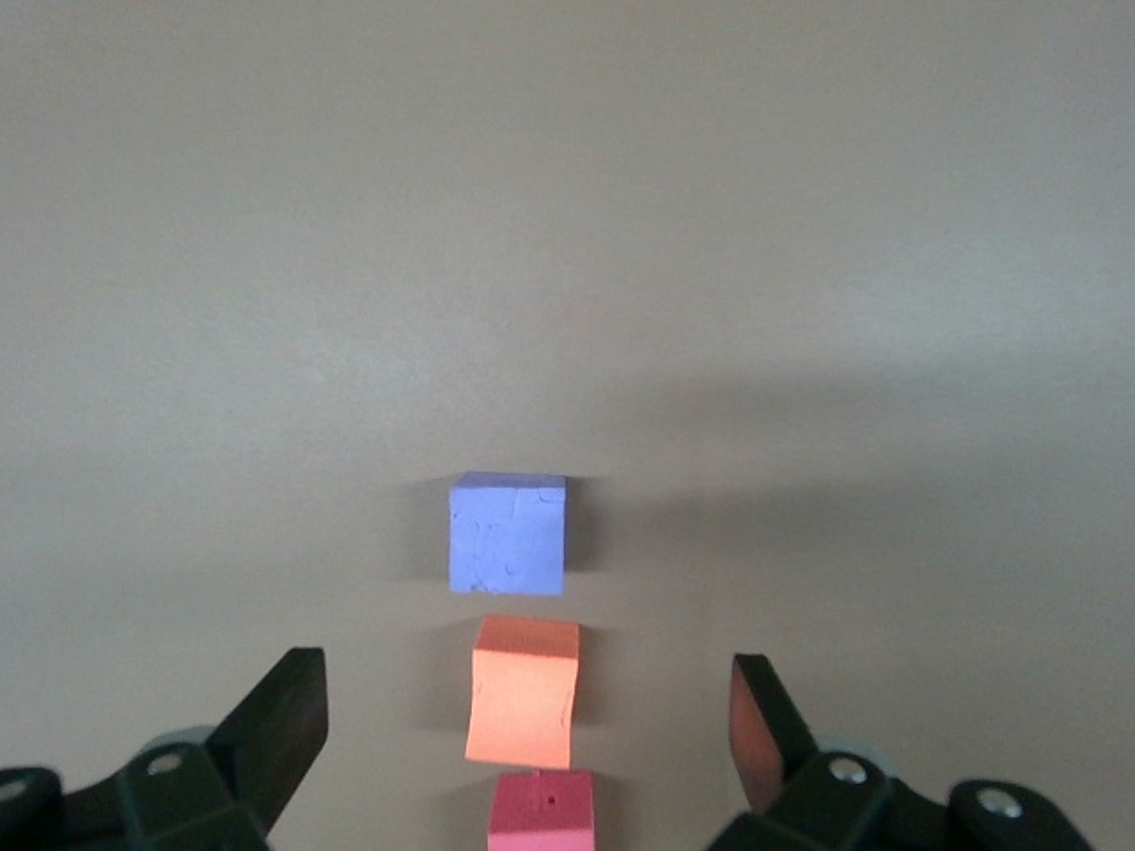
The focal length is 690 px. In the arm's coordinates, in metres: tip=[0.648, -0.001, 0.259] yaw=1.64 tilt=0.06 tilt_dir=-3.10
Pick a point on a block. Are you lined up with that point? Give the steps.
Block: at (506, 515)
Spot straight below the gripper: (554, 537)
Offset right in the image ≈ -0.025 m
Offset up in the image ≈ 0.013 m
Image right, in the arm's axes = (cos(yaw), sin(yaw)) = (cos(1.64), sin(1.64)) = (-0.069, 0.998)
Image up, in the arm's axes = (-sin(yaw), cos(yaw)) = (-0.998, -0.069)
Move = offset right × image right + offset up × image up = -0.025 × (-0.069, 0.998) + 0.013 × (-0.998, -0.069) = (-0.011, -0.026) m
Goal = tip + move = (0.648, -0.001) + (-0.011, -0.026) = (0.637, -0.027) m
Length of the move = √((-0.011)² + (-0.026)²) = 0.028 m
Lined up (within 0.02 m)? 0.028 ≥ 0.02, so no
